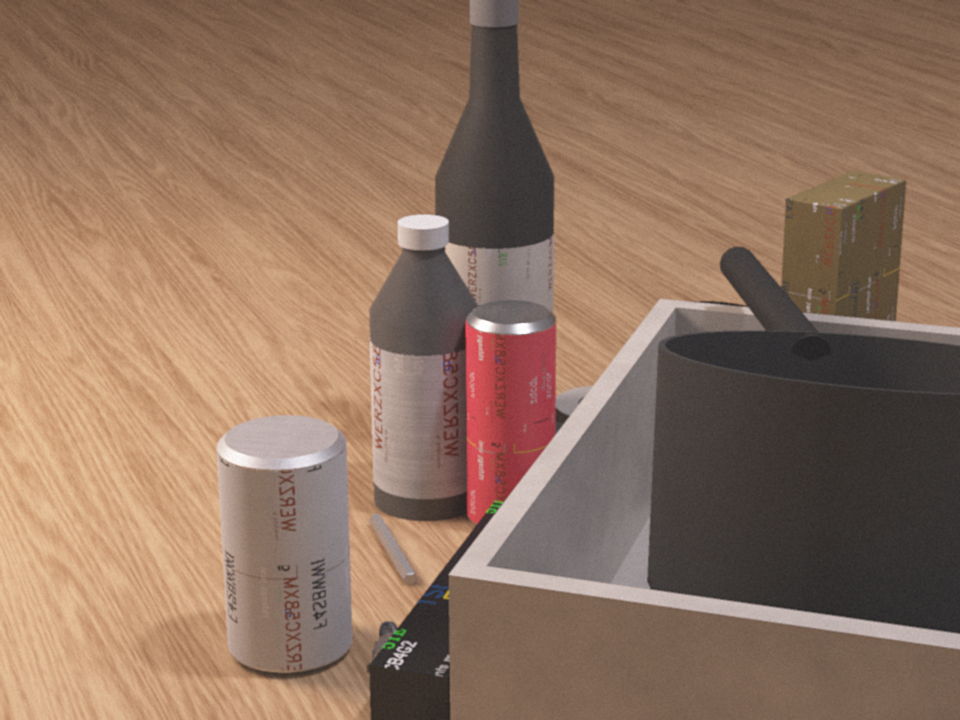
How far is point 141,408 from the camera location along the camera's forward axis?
4.413 ft

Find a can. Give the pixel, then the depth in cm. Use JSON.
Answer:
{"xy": [285, 543], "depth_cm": 96.0}

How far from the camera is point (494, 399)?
3.658 ft

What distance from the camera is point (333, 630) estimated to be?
38.98 inches

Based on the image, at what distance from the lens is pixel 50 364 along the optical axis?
4.691ft

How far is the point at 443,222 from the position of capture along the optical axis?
44.66 inches

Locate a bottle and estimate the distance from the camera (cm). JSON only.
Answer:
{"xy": [420, 378], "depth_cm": 113.5}

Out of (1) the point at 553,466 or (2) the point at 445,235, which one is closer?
(1) the point at 553,466

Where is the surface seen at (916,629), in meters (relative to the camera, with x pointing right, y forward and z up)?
(0.179, 0.784, -0.111)

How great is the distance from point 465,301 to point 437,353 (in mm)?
36

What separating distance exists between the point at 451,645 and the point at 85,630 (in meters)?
0.280

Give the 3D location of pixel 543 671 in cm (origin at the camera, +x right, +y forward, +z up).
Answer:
(2.8, 83.3, -13.6)

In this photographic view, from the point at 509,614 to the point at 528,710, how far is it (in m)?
0.047

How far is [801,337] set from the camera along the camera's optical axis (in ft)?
3.264

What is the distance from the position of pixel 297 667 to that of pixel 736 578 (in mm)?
260

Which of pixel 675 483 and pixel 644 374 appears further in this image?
pixel 644 374

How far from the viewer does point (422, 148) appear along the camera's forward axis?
6.740ft

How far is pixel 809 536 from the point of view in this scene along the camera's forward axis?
82.0 centimetres

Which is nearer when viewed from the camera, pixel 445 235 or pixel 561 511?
pixel 561 511
